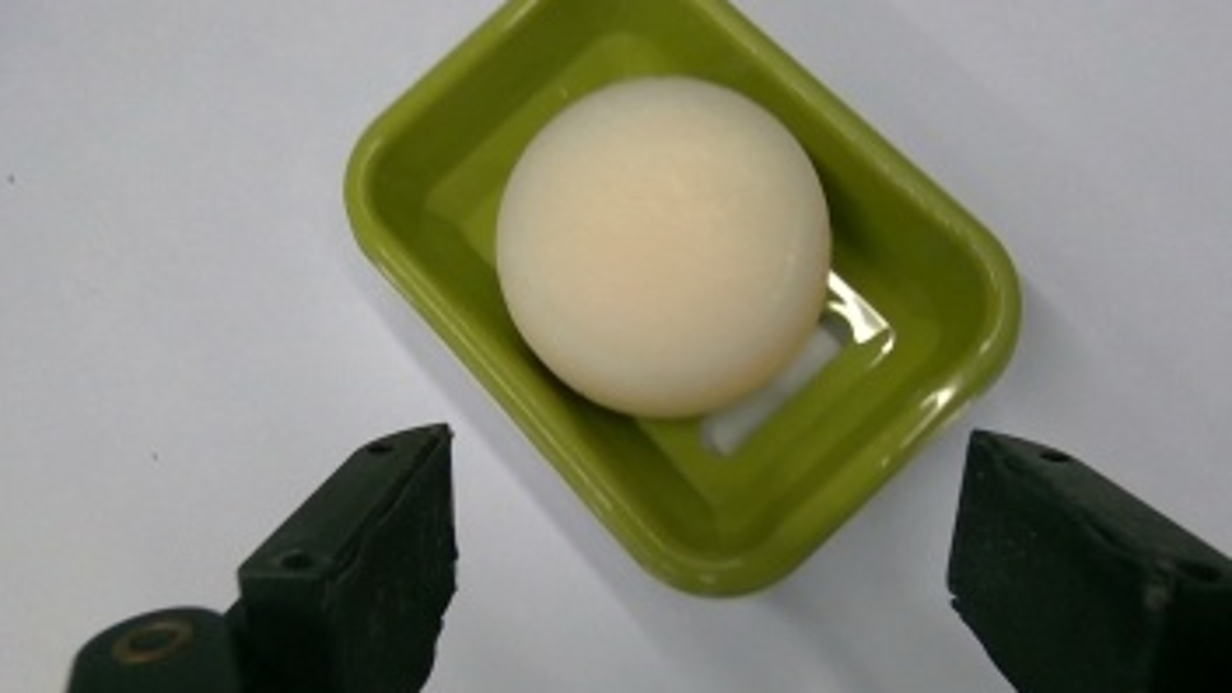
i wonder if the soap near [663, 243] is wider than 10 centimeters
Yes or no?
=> no
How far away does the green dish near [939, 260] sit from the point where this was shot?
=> 15.5 centimeters
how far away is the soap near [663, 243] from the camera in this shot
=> 14.1 centimeters
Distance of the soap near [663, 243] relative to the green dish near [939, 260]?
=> 5.9 centimeters
